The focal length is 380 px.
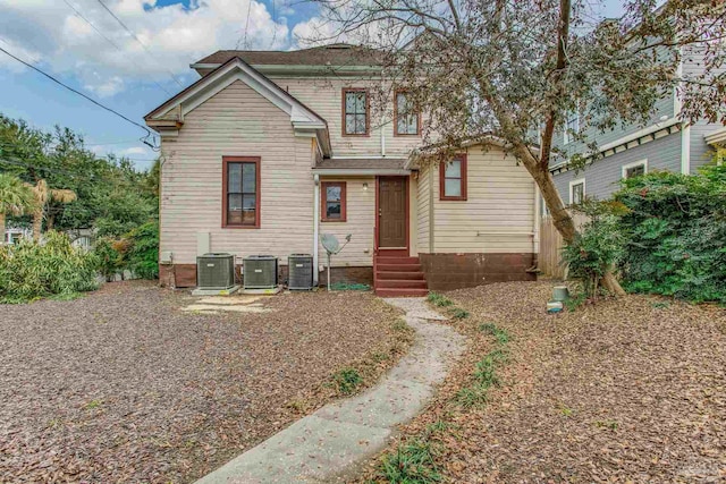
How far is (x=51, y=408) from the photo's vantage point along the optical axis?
9.62 feet

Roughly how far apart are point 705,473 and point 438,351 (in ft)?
9.39

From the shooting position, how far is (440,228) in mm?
9414

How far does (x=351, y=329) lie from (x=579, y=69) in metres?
4.56

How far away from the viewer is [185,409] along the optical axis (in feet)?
9.75

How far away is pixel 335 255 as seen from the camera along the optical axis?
10.8 metres

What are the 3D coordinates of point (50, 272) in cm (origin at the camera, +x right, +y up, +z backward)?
(-717, -70, -879)

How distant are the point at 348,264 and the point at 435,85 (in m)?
5.99

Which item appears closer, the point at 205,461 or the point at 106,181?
the point at 205,461

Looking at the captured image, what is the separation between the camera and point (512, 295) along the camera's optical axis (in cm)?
781

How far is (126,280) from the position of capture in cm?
1223

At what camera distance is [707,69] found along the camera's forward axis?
4.97 m

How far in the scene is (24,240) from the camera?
9219mm

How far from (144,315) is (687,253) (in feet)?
27.4

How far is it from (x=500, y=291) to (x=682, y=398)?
17.9 ft

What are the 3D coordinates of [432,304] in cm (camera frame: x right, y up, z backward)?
(145, -130, -795)

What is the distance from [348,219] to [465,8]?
20.1ft

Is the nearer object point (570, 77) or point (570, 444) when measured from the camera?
point (570, 444)

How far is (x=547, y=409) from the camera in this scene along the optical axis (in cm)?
298

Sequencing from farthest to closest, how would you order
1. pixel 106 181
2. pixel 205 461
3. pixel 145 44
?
pixel 106 181 → pixel 145 44 → pixel 205 461

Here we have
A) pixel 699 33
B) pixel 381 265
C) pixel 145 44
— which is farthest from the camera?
pixel 145 44

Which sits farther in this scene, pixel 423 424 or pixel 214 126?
pixel 214 126

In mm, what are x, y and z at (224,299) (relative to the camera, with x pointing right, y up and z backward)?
(-3079, -1282, -8484)
